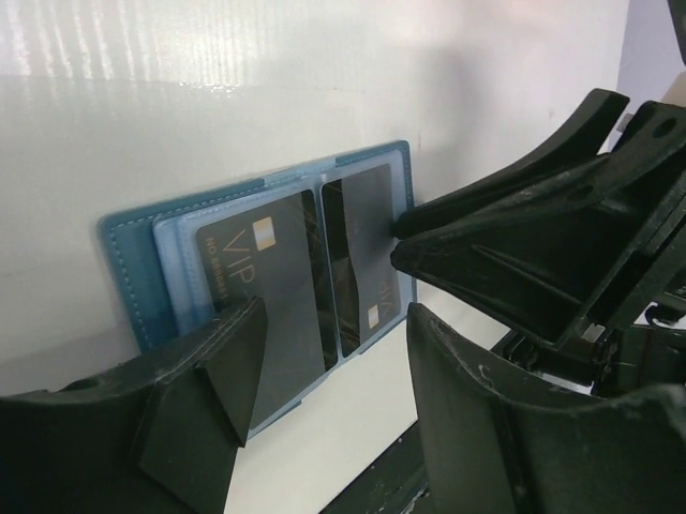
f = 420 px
### For horizontal centring in the photo, must the card holder at 189,254 travel left or right?
right

### Is the axis the gripper points along more than 2 inches away from the dark grey VIP credit card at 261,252?
No.

